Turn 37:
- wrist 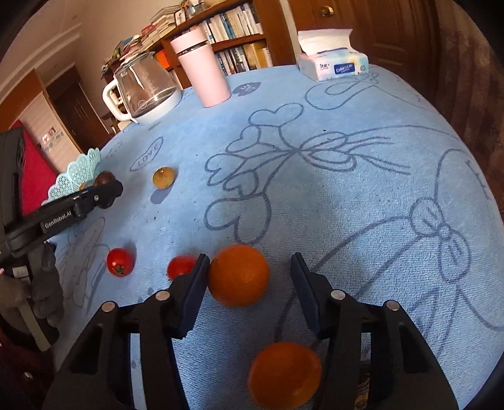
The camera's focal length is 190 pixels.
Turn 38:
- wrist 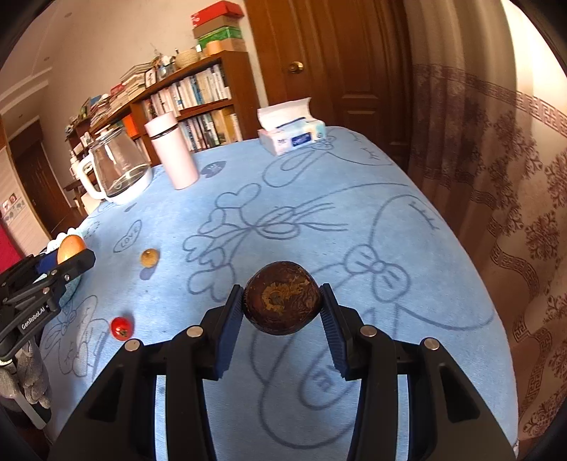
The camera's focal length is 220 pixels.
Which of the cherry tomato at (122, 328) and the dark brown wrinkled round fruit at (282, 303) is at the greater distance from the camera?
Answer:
cherry tomato
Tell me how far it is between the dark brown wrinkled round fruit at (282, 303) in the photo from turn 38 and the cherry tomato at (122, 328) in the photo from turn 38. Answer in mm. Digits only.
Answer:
199
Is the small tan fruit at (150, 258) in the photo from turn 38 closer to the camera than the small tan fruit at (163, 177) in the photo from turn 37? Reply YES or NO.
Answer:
NO.
